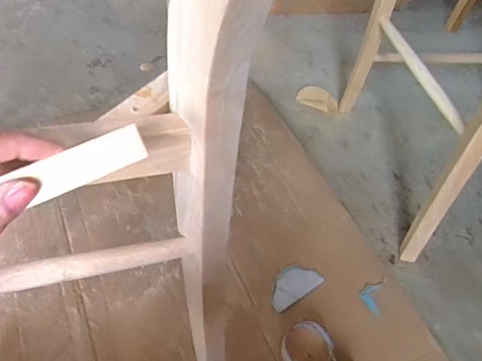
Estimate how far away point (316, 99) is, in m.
1.171
